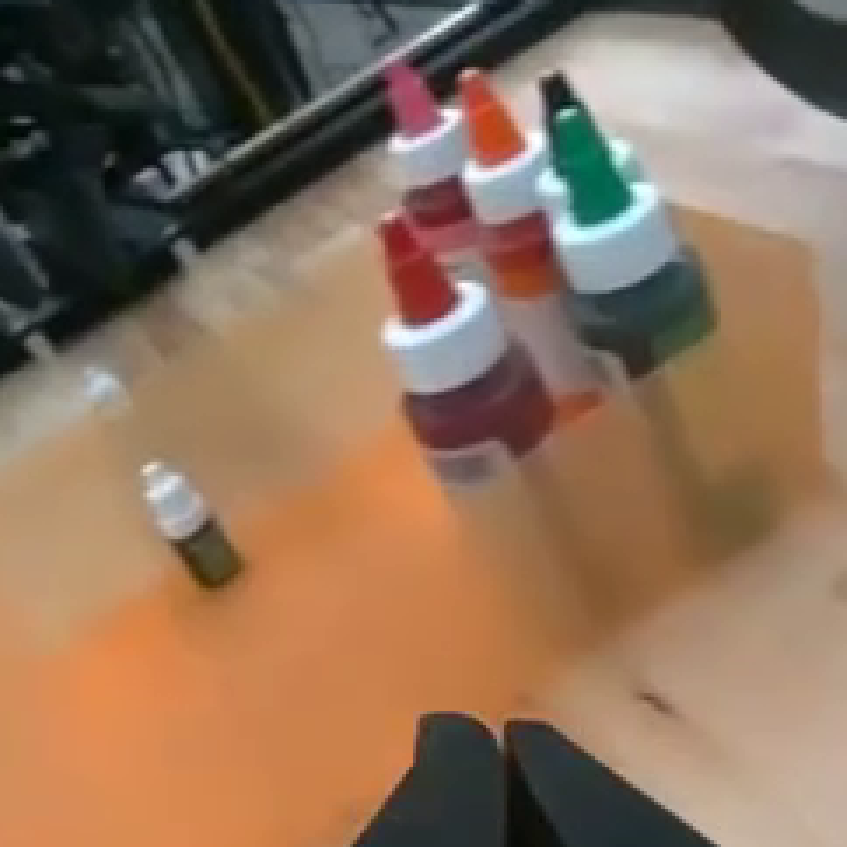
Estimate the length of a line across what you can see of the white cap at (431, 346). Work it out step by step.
True size ≈ 2.5 cm
Edges: (397, 364), (494, 316)
Size in pixels = √((494 − 397)² + (364 − 316)²) = 108 px
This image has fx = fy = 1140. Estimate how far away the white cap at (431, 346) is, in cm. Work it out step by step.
Distance from the camera = focal length × true size / size in pixels = 1140 × 2.5 / 108 = 26.4 cm
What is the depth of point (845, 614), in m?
0.277
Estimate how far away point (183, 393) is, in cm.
41.1
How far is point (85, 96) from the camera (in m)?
0.500
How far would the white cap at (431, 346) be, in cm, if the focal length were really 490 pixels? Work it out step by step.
Distance from the camera = focal length × true size / size in pixels = 490 × 2.5 / 108 = 11.3 cm
